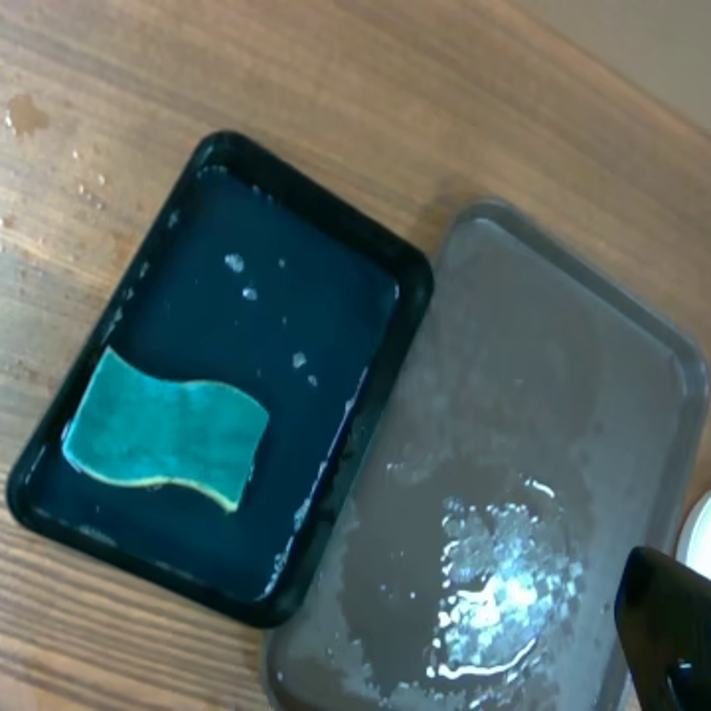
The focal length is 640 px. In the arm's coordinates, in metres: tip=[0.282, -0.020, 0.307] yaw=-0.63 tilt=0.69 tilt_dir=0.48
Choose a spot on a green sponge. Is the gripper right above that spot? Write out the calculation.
Green sponge: at (160, 431)
Where the gripper would land: (120, 483)
Error right in the image ≈ 0.021 m
Error up in the image ≈ 0.031 m
Image right, in the arm's axes = (cos(yaw), sin(yaw)) = (cos(-0.63), sin(-0.63)) = (0.808, -0.589)
Image up, in the arm's axes = (-sin(yaw), cos(yaw)) = (0.589, 0.808)
Move = error right * image right + error up * image up = 0.021 * (0.808, -0.589) + 0.031 * (0.589, 0.808) = (0.035, 0.013) m
Target = tip + move = (0.282, -0.020) + (0.035, 0.013) = (0.317, -0.007) m
Length of the move = sqrt(0.035^2 + 0.013^2) = 0.037 m
Lined up (within 0.02 m)? 0.037 >= 0.02, so no
